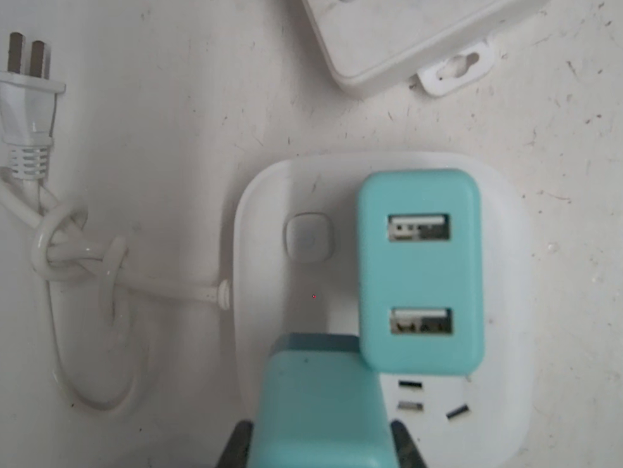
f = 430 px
<question>With respect to the camera, is the white square socket block seen at (394, 34) moved farther or closer when it's brought to the teal usb charger plug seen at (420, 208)?
1) closer
2) farther</question>
<answer>1)</answer>
<question>Does the teal usb charger plug have a width larger than 0.4 in?
1) Yes
2) No</question>
<answer>1)</answer>
<question>Image-space vertical direction of the teal usb charger plug relative to the white square socket block seen at (394, 34): up or down?
1) up
2) down</question>
<answer>2)</answer>
